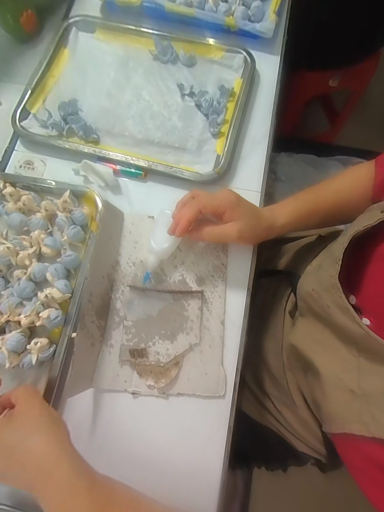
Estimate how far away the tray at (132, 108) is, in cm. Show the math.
Edges: (33, 72), (240, 125)
Physical size ≈ 35.0 cm
Size in pixels = √((240 − 33)² + (125 − 72)²) = 214 px
Focal length ≈ 240 px
Depth = focal length × physical size / size in pixels = 240 × 35.0 / 214 = 39.3 cm
